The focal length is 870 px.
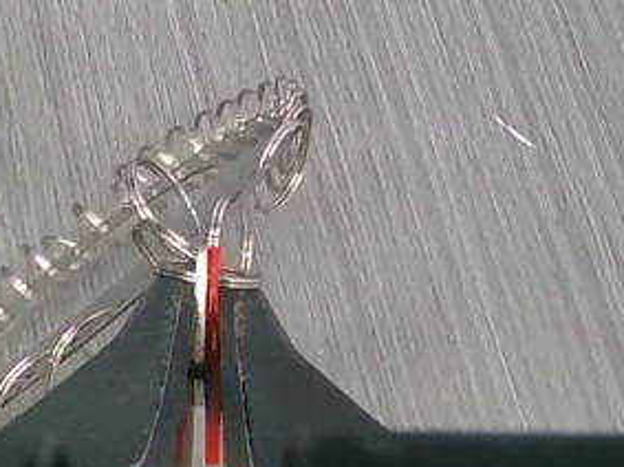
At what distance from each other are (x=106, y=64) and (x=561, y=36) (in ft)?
0.75

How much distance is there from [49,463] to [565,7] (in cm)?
44.9

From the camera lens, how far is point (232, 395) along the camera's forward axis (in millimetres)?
100

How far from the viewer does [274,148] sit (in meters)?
0.34

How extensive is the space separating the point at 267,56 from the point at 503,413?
0.606 feet

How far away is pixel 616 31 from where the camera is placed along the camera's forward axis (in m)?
0.45

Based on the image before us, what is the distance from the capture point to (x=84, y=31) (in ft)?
1.18

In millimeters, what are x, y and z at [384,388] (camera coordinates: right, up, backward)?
(29, -63, -362)

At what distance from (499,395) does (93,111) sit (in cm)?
20.9

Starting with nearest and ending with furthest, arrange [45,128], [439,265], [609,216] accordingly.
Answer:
[45,128] < [439,265] < [609,216]

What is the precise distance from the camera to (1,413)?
295 millimetres

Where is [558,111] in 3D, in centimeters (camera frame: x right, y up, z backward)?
(11.8, 6.0, -42.9)

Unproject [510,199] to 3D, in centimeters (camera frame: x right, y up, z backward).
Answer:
(9.0, 1.6, -40.6)

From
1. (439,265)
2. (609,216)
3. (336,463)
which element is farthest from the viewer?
(609,216)

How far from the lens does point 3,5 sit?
35.2 cm

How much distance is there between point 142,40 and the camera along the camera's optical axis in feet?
1.21

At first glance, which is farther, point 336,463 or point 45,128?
point 45,128

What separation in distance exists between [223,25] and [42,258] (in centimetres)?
13.5

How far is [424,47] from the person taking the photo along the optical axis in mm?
414

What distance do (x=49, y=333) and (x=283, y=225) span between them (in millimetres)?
109

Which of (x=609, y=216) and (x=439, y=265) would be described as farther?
(x=609, y=216)

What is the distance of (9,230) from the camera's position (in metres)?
0.33
